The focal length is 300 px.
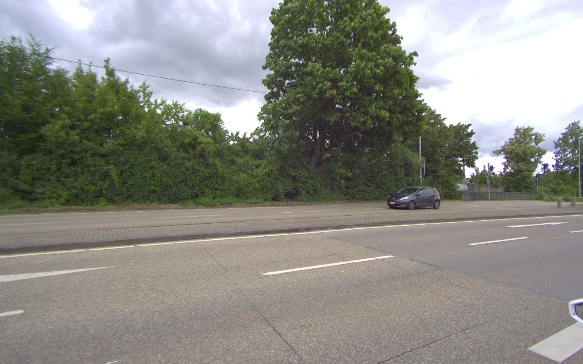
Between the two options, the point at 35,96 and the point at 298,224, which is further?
the point at 35,96

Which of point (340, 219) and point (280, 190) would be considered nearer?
point (340, 219)

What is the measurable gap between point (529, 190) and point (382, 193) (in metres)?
30.6

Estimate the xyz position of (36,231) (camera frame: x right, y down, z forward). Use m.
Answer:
(-6.42, 1.14, 7.46)

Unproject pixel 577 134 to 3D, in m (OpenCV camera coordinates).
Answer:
(49.92, -8.45, 52.70)

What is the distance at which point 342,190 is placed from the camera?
2456 centimetres

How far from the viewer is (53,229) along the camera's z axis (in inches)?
304

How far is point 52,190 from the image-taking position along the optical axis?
14391mm

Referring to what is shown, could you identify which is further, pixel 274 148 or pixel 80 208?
pixel 274 148

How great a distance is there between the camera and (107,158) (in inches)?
615

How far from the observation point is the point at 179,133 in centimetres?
1979

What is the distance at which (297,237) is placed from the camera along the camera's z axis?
8.09 m

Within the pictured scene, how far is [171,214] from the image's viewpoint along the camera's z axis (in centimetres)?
1279

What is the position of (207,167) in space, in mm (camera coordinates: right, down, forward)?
(-5140, -961, 17742)

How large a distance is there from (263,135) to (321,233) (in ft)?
46.3

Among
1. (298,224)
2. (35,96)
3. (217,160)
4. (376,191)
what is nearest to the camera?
(298,224)

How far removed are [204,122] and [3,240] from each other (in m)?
13.4

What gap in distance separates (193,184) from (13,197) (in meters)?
8.03

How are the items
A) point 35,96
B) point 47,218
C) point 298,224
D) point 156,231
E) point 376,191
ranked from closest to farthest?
point 156,231
point 298,224
point 47,218
point 35,96
point 376,191

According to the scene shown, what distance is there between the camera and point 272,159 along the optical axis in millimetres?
20334

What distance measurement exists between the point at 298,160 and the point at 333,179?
12.3 feet

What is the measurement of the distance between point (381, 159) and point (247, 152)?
1253cm

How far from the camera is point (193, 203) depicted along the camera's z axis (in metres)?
17.3
